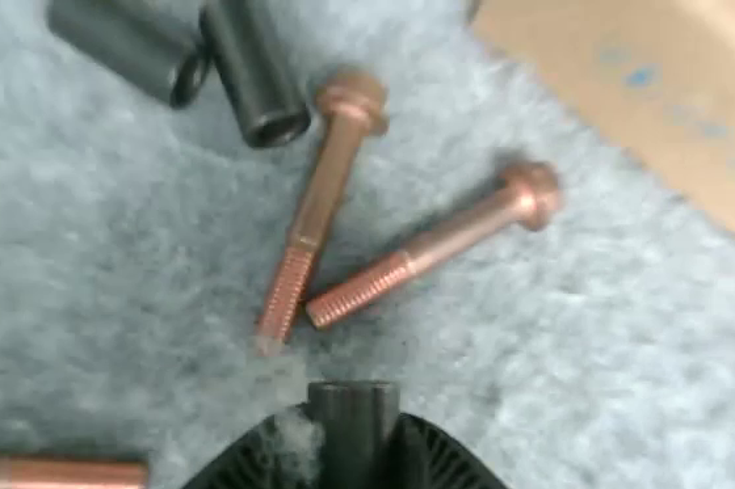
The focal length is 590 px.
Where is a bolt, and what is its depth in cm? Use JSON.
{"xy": [528, 199], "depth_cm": 15.5}
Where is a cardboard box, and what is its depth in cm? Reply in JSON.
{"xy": [679, 79], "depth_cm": 13.9}
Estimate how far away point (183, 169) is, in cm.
15.0
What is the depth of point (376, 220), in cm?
15.9
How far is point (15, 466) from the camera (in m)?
0.13
